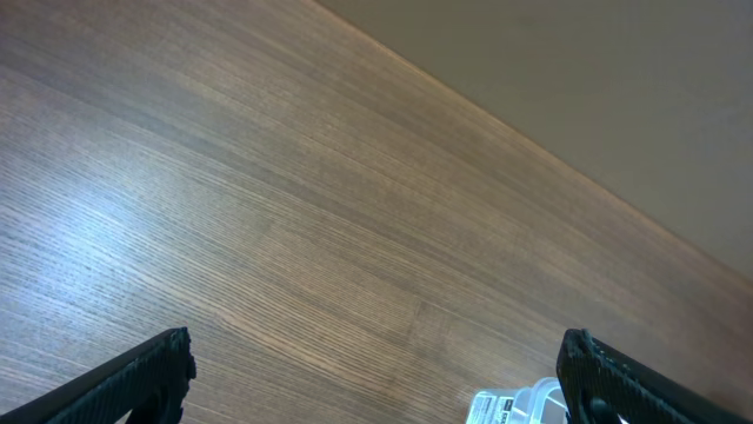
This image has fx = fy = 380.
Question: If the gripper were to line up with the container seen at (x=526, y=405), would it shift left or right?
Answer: right

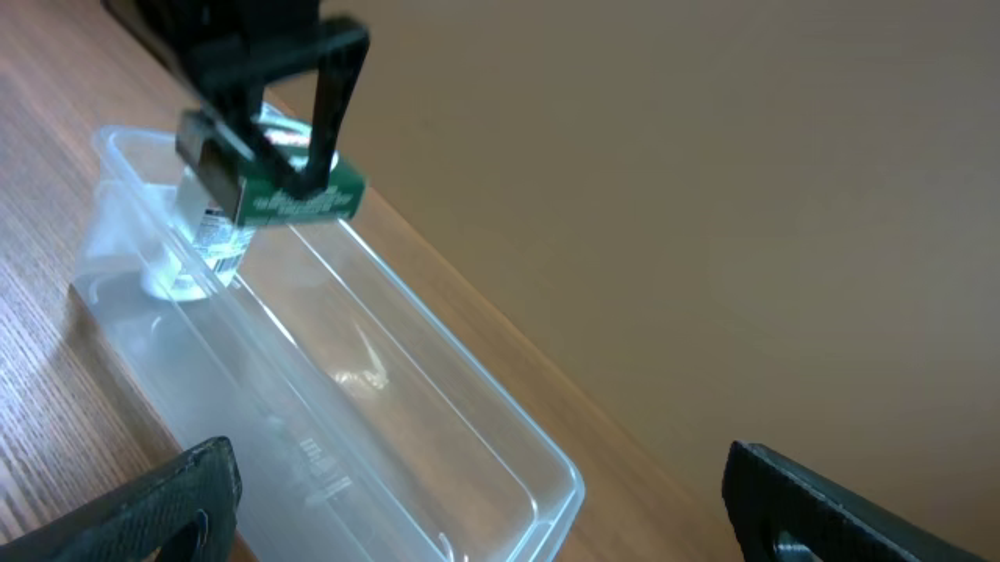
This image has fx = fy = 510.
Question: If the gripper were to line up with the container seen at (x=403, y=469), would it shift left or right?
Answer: left

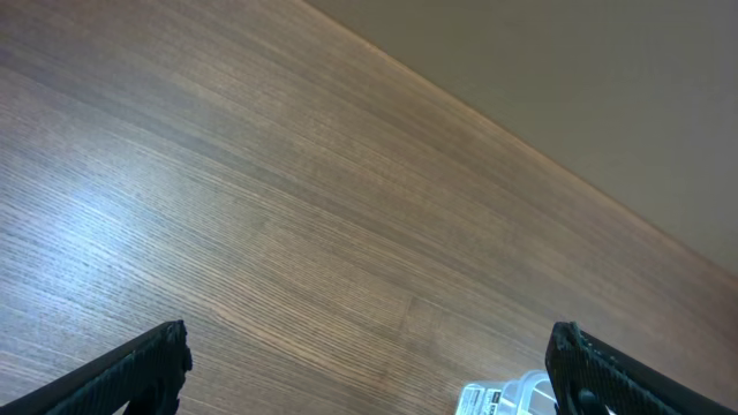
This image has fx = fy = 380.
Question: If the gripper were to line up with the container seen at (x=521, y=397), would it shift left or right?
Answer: right

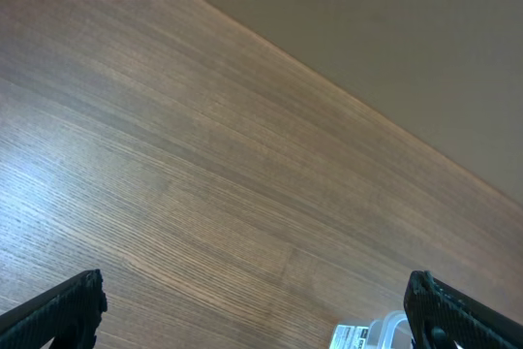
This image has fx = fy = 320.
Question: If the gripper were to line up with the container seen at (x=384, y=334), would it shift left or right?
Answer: right

